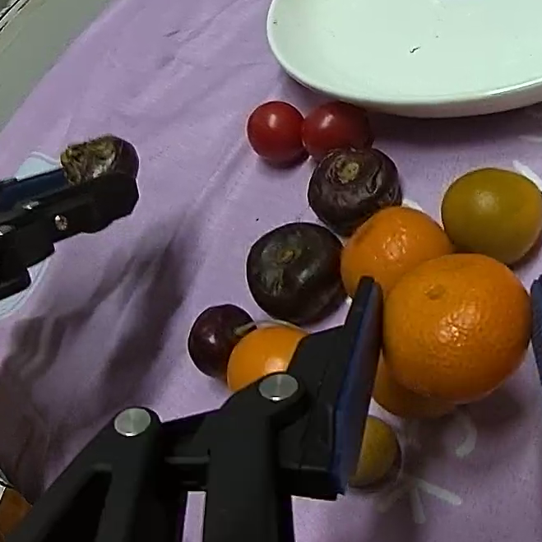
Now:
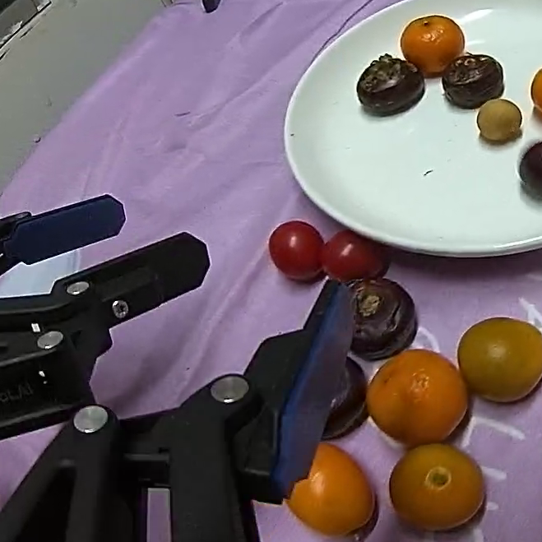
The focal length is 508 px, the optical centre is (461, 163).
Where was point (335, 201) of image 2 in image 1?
[317, 76]
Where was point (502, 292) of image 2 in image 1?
[494, 154]
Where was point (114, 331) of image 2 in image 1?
[94, 240]
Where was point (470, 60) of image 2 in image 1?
out of view
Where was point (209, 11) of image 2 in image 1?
out of view
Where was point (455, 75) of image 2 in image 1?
out of view
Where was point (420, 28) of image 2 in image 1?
out of view
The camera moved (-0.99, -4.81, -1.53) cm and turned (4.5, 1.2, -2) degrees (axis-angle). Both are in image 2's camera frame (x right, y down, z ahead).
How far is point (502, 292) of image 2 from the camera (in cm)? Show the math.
Same point in image 1: (494, 154)
Lens distortion: small
With the camera's turn undone = (494, 154) rotated by (-4.5, -1.2, 2) degrees = (483, 195)
Parallax in y = 195 − 292 = -97 px
Pixels from centre = 195 − 163 = 32 px
Depth = (focal length × move down − pixels from centre × move ahead) ÷ parallax = (508 × (-4.81) − 32 × (-1.53)) ÷ (-97) = (-2443.48 − (-48.96)) ÷ (-97) = -2394.52 ÷ (-97) = 24.7 cm
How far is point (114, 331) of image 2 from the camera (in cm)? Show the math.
Same point in image 1: (94, 240)
Lens distortion: too large to triangulate
Depth by eye ≈ 24.7 cm
